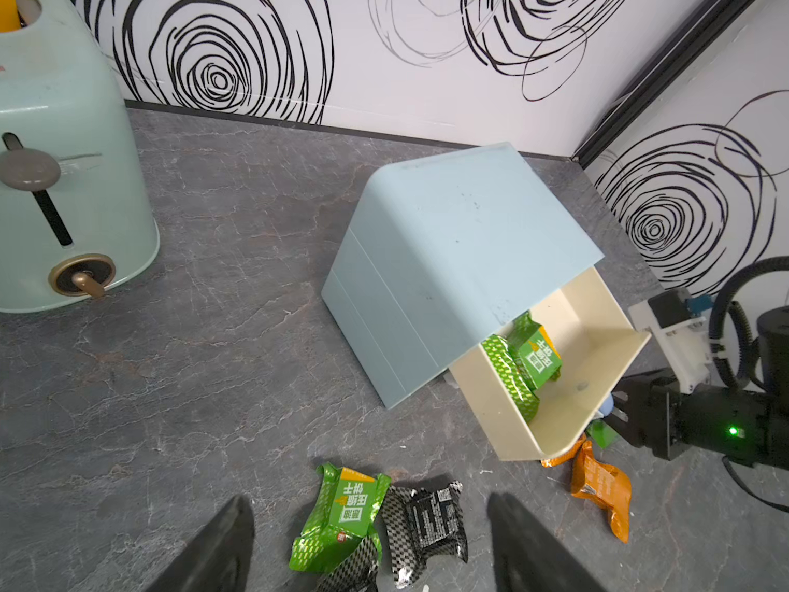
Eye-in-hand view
Q: On which side of the drawer seen at (597, 339) does the gripper appear in the picture, right or left?
A: left
Q: Can you tell if your hand is to the right of the mint-green toaster? (Y/N)
A: Y
Q: In the photo, is the mint-green toaster further right or further left than the green cookie packet seen at (351, 493)?
A: left
Q: right or left: gripper position relative to the black checkered cookie packet seen at (424, 517) in the photo?
A: left
Q: So if the arm pushes the gripper 0.3 m forward, do the fingertips end up past the drawer seen at (597, 339) or not? (Y/N)
A: Y
Q: do the fingertips undershoot the black checkered cookie packet seen at (424, 517) when the gripper goes 0.27 m forward? (Y/N)
A: N
Q: If the black checkered cookie packet seen at (424, 517) were pushed to the mint-green toaster, would it move closer to the viewer or farther from the viewer?
A: closer
